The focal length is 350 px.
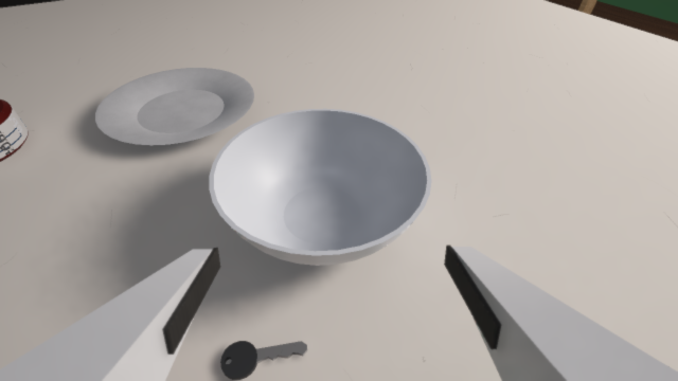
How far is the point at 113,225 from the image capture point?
272 mm

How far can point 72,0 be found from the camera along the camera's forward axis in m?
0.66

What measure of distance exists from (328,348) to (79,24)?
2.173 ft

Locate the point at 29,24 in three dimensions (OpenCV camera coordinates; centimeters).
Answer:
(-50.1, -26.8, 56.8)

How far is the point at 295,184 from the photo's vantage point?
30.2 cm

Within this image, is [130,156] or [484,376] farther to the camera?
[130,156]

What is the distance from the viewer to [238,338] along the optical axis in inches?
8.34

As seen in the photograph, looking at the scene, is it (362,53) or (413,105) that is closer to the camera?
(413,105)

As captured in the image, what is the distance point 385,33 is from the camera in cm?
57.4

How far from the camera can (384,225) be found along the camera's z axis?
26.0 cm

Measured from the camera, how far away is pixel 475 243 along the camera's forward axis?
0.875 feet

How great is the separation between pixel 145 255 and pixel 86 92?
282 millimetres

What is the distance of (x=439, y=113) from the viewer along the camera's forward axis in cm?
40.0

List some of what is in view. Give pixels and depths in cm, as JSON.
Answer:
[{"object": "plate", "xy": [174, 106], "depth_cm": 39.2}, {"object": "bowl", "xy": [320, 185], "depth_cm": 30.3}, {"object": "key", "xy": [252, 357], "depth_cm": 20.0}]

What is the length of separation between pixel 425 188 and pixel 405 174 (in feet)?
0.13

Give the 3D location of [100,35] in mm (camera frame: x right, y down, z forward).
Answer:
(-369, -240, 543)

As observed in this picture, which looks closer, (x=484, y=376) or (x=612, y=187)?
(x=484, y=376)

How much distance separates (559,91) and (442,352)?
1.278ft
